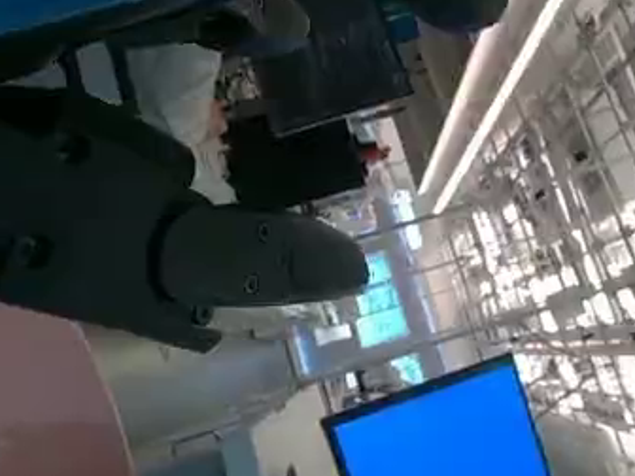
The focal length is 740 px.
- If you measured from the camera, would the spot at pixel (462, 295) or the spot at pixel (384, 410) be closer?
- I'd say the spot at pixel (384, 410).
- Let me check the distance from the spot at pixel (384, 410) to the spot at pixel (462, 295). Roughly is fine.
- About 488 centimeters apart.
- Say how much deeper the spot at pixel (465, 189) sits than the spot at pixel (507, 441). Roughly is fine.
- The spot at pixel (465, 189) is 497 centimeters farther back.
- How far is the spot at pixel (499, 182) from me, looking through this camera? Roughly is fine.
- 618 centimeters, roughly.
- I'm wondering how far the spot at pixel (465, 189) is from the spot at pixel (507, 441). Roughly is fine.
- Close to 512 centimeters.
